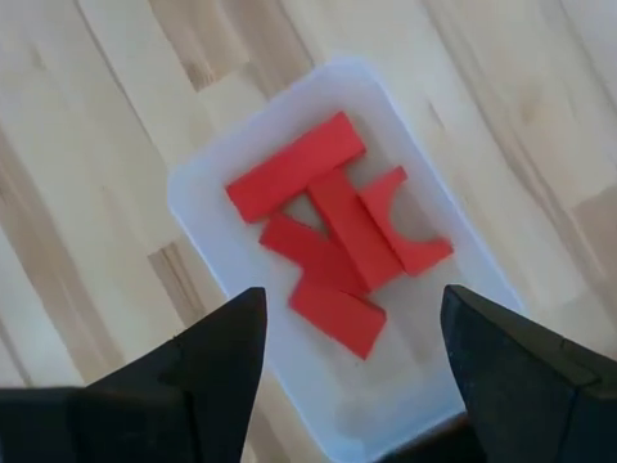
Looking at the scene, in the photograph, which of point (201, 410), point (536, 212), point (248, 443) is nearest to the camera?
point (201, 410)

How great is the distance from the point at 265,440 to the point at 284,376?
0.049m

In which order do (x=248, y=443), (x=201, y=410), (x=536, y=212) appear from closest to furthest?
1. (x=201, y=410)
2. (x=536, y=212)
3. (x=248, y=443)

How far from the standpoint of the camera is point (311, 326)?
0.282m

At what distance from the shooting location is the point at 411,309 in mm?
273

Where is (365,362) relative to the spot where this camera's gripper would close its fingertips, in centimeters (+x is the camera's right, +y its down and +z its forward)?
(2.6, 6.9, 17.0)

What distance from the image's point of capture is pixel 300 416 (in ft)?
0.947

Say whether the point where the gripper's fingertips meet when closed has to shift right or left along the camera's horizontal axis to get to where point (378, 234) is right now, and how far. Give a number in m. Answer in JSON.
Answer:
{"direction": "right", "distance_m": 0.030}

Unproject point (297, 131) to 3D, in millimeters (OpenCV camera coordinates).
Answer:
(-7, -67, 279)

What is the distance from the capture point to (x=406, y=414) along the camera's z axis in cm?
27.6

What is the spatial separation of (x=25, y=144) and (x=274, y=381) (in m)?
0.248

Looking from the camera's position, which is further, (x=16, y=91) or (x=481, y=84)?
(x=16, y=91)

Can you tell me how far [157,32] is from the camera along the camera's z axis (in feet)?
0.943

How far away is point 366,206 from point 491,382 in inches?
6.74

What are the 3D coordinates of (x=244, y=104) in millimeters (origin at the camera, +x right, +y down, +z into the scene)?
(-43, -86, 283)

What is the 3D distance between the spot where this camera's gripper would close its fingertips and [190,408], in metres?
0.057

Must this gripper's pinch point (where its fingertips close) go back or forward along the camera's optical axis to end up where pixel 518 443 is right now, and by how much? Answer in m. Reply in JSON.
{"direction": "back", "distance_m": 0.038}

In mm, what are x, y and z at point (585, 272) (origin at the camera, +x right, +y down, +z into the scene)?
(177, 26, 261)

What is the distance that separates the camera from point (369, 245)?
25.2cm

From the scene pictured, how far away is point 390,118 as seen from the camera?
0.891ft

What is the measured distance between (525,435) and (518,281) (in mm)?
221

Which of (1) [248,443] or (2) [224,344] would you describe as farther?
(1) [248,443]

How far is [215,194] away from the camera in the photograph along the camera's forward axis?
0.944ft

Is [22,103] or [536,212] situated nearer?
[536,212]

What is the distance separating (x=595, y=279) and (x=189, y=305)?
270 mm

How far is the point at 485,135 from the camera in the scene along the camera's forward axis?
26.5 centimetres
